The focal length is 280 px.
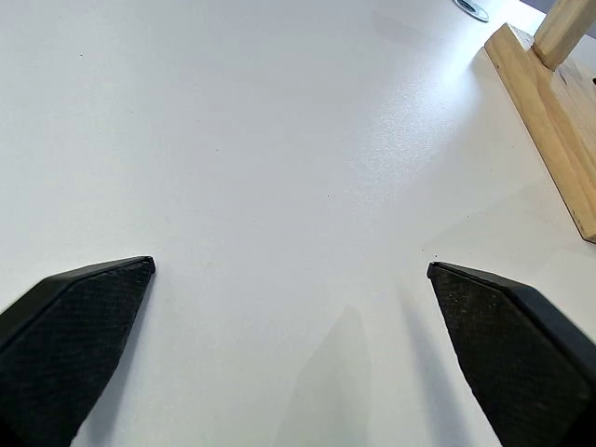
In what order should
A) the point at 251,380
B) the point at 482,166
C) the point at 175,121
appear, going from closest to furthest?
the point at 251,380
the point at 175,121
the point at 482,166

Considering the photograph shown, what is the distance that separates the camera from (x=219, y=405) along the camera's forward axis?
0.280ft

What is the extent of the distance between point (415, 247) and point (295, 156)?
0.072 meters

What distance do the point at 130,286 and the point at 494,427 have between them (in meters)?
0.101

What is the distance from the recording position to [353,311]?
11.0 centimetres

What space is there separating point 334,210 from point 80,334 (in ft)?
0.329

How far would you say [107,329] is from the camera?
74mm

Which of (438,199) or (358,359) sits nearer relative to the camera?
(358,359)

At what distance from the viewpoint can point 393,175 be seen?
15.3 centimetres

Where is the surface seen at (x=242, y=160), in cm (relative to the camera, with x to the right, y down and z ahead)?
(-2.5, -3.8, 12.8)

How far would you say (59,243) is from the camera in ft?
0.312

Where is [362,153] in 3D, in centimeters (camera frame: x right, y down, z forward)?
(3.5, -4.9, 15.3)

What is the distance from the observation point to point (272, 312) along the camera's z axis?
0.334ft

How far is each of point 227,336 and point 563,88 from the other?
308 millimetres

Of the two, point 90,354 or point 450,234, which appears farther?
point 450,234

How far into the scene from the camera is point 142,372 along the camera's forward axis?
84mm

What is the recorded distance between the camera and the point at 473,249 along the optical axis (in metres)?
0.145

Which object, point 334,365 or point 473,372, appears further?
point 334,365

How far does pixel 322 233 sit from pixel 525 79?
0.239m

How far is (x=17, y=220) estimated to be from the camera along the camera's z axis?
0.309 feet

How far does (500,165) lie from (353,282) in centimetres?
14.6

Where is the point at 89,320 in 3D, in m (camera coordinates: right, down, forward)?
(-0.051, 0.019, 0.069)

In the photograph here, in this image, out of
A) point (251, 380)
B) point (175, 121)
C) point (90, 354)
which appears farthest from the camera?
point (175, 121)
